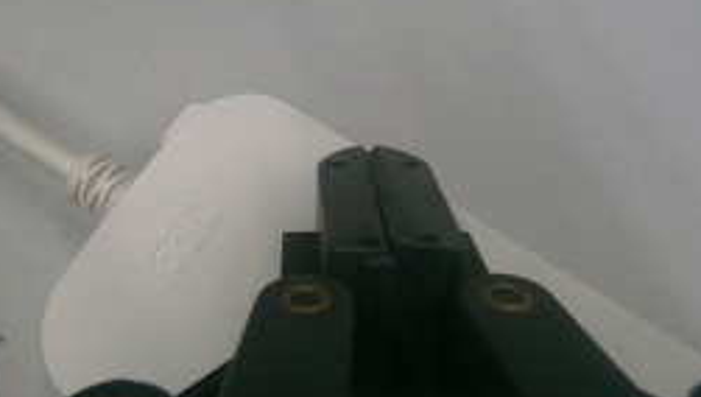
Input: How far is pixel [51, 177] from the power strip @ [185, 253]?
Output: ~2.3in
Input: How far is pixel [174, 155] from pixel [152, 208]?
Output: ~0.5in
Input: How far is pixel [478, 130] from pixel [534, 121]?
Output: ~0.6in
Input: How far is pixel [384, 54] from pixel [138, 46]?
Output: ~2.6in
